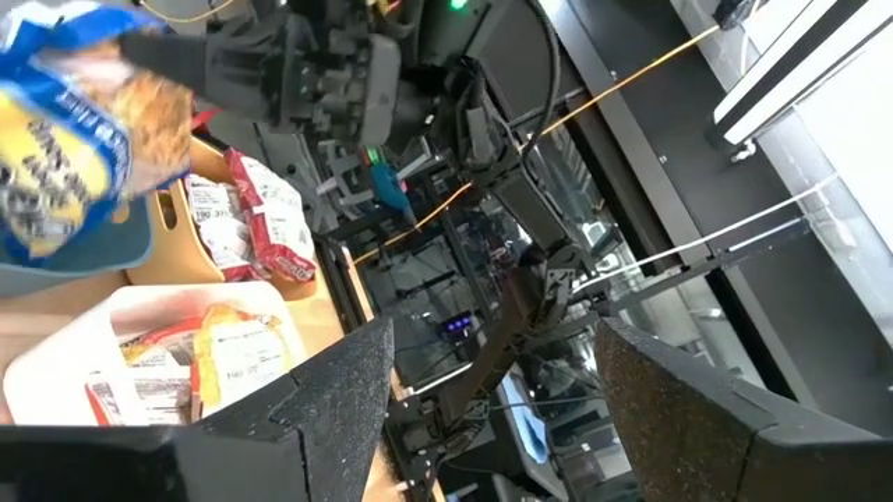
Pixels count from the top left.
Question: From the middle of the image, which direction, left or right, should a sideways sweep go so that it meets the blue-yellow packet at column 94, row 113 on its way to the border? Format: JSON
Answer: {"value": "left"}

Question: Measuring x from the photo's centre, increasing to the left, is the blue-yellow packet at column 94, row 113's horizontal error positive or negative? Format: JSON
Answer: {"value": "positive"}

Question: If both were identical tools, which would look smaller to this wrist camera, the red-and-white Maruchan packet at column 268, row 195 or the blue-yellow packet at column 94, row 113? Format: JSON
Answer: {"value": "the red-and-white Maruchan packet"}

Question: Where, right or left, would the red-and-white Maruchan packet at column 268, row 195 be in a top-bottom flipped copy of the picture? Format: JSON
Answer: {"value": "left"}

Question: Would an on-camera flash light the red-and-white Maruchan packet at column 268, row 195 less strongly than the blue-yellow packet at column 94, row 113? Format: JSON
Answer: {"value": "yes"}

